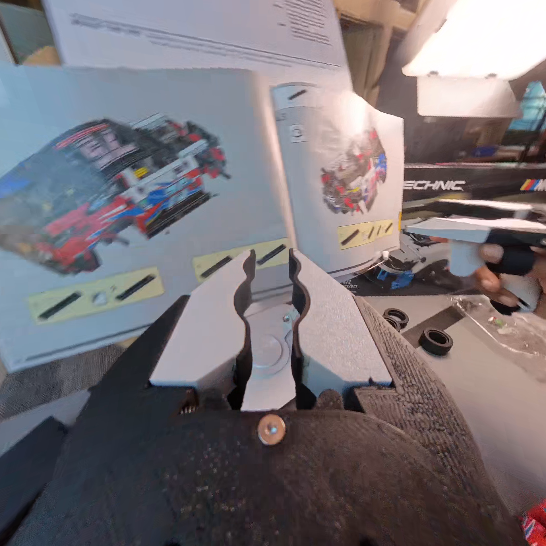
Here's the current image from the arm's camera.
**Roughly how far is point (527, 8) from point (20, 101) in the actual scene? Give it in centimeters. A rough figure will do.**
53 centimeters

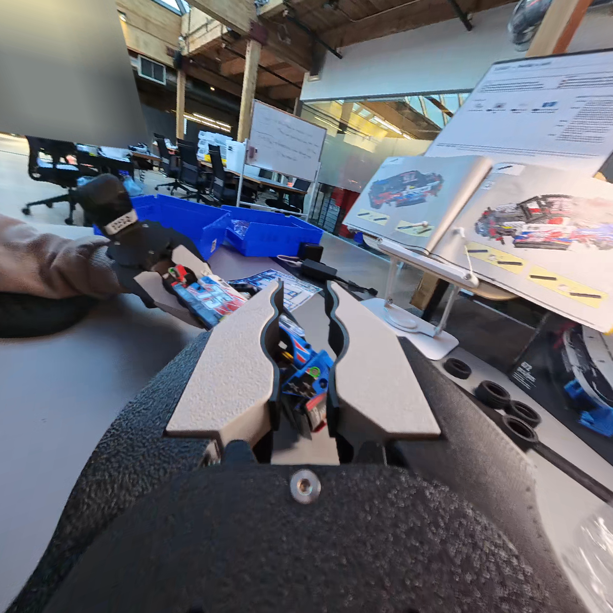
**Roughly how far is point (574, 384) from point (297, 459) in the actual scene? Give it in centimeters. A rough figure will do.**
44 centimeters

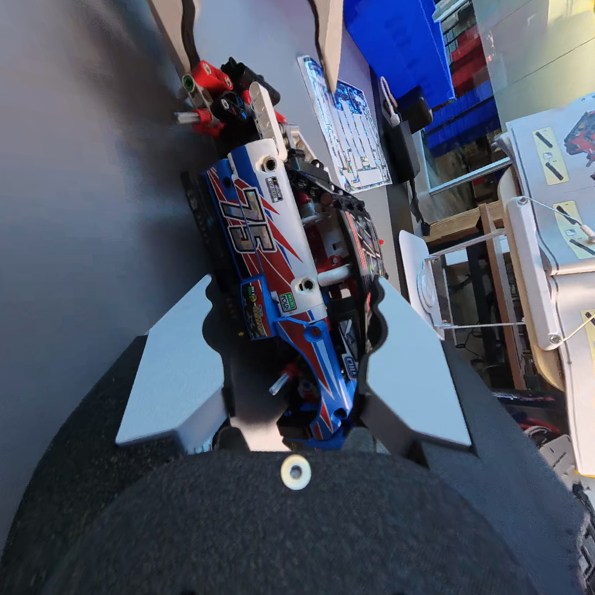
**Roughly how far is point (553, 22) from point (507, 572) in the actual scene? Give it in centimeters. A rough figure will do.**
545 centimeters

